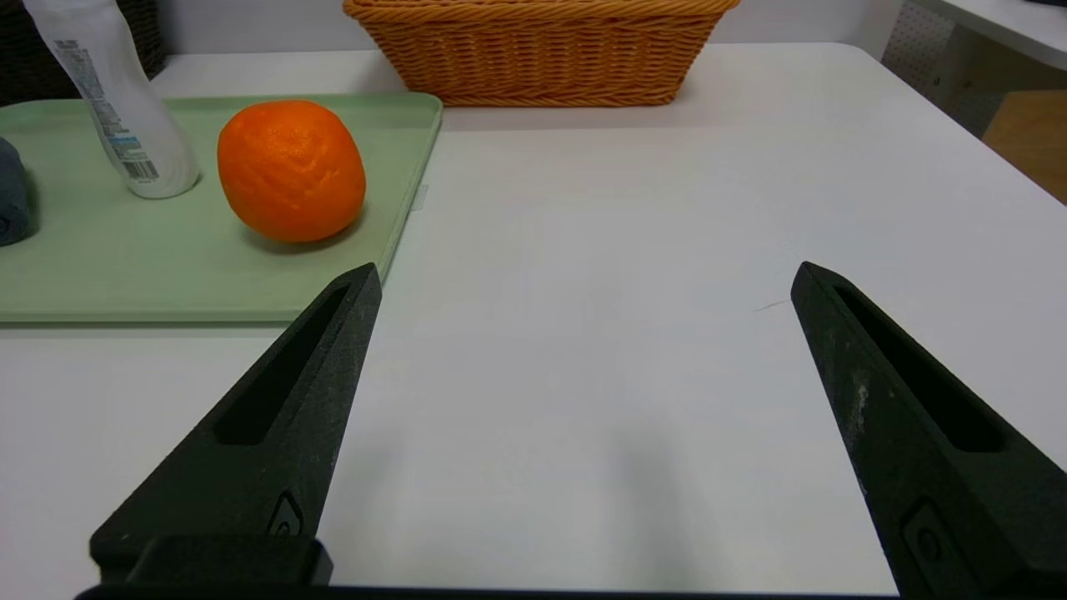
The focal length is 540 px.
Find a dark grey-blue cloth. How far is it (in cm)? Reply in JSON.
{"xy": [12, 173], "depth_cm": 32.6}
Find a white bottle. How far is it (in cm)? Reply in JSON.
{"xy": [83, 27], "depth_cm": 28.7}
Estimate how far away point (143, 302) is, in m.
0.276
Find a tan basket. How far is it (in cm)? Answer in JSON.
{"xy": [487, 52], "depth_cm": 40.7}
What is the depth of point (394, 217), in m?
0.326
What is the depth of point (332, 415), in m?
0.093
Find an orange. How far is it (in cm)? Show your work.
Pixel: (290, 163)
Edge pixels: (277, 101), (305, 241)
Size in pixels = sqrt((305 - 277)**2 + (241 - 101)**2) = 143 px
True size ~ 7.1 cm
Distance = focal length * true size / size in pixels = 540 * 7.1 / 143 = 26.8 cm
